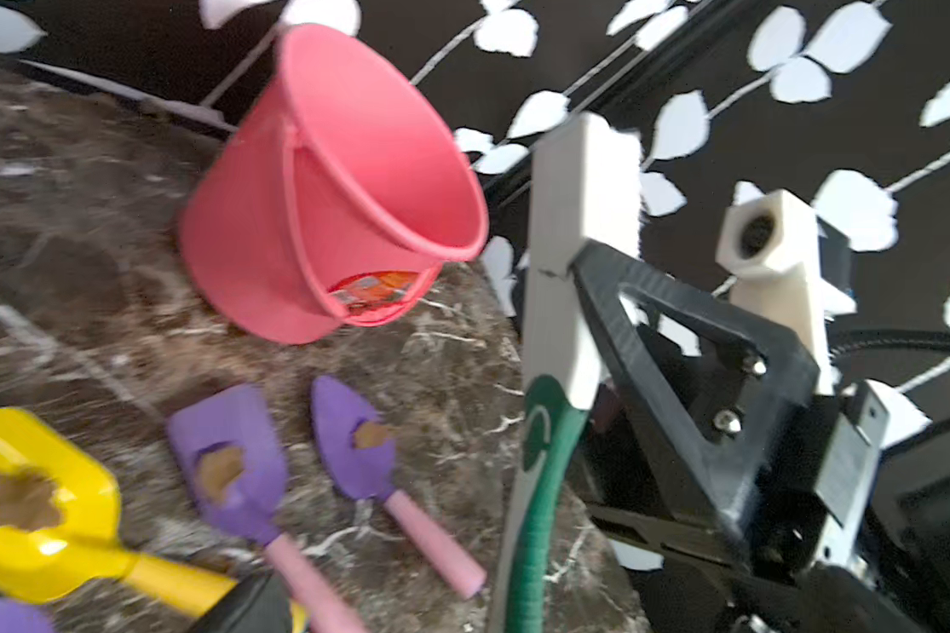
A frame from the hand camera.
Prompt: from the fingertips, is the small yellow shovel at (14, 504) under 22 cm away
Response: no

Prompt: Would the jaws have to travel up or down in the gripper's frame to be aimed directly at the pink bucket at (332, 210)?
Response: down

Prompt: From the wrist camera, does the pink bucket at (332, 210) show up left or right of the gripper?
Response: left

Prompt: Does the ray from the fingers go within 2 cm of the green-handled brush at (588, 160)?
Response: no

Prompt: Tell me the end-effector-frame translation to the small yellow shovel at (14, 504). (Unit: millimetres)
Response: left by 259 mm, down by 139 mm, forward by 142 mm

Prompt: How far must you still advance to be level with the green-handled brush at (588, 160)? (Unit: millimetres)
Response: 121 mm

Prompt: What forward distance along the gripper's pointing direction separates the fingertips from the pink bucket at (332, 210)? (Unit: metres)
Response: 0.297 m

